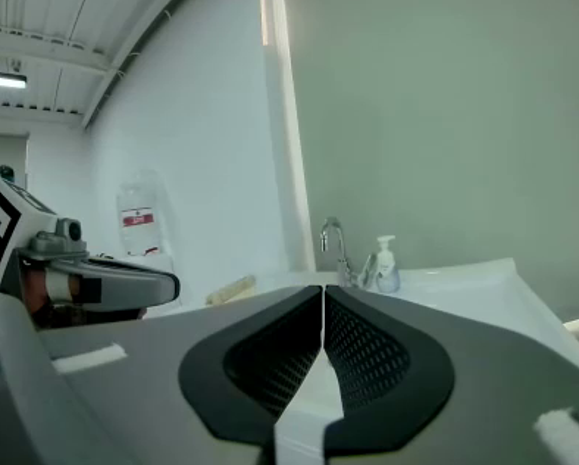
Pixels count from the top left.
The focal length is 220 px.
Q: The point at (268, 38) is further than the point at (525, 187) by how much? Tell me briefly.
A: About 28.6 centimeters.
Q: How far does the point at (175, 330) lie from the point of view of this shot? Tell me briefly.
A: Estimated at 6.9 centimeters.
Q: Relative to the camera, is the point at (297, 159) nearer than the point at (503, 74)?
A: no
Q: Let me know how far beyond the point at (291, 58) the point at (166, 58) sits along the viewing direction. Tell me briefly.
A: Around 36.8 centimeters deeper.
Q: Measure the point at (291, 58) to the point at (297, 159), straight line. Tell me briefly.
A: Around 51.1 centimeters.
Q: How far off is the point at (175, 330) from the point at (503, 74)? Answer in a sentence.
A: The distance is about 98.2 centimeters.
